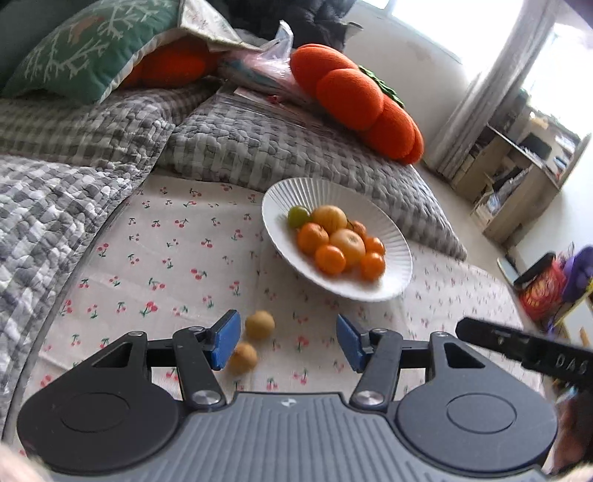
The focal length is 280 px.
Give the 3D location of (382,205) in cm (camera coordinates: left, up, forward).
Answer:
(-15.7, 7.9, 43.6)

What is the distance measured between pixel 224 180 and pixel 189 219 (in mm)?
96

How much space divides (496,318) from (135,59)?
802 millimetres

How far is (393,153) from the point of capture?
0.496m

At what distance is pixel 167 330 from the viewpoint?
226 mm

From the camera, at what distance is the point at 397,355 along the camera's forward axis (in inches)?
3.14

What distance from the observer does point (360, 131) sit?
18.65 inches

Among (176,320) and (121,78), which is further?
(121,78)

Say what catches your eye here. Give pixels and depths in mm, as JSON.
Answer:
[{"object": "ribbed white bowl", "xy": [402, 260], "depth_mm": 352}]

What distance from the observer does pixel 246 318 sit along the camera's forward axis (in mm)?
265

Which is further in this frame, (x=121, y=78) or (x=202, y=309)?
(x=121, y=78)

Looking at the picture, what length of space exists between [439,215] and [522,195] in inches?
67.64

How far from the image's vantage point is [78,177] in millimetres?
239

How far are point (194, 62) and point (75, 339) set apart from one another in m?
0.526

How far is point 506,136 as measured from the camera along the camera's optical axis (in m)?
1.622

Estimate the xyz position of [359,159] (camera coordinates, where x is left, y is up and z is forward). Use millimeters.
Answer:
(-128, 167, 463)

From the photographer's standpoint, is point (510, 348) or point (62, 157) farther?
point (62, 157)

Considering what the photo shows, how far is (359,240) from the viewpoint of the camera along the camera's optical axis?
0.334m
